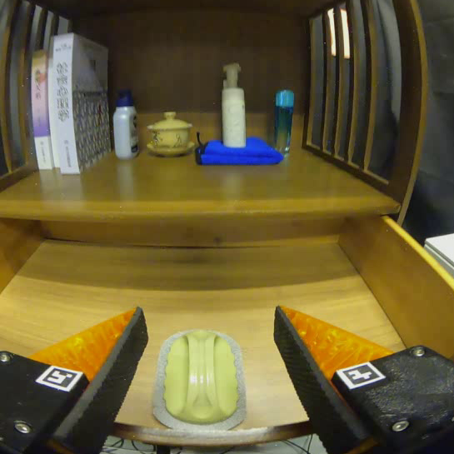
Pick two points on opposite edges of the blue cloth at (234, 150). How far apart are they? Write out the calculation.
Physical span ≈ 12.1 cm
Edges: (202, 150), (276, 150)
Apparent span = 276 - 202 = 74 px
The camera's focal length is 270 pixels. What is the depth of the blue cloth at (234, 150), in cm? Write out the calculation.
Distance = focal length × physical span / apparent span = 270 × 12.1 / 74 = 44.1 cm
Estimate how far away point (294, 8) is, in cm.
40.7
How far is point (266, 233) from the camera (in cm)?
38.6
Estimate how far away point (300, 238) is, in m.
0.392
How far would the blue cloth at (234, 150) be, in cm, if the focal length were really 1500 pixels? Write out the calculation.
Distance = focal length × physical span / apparent span = 1500 × 12.1 / 74 = 245.3 cm
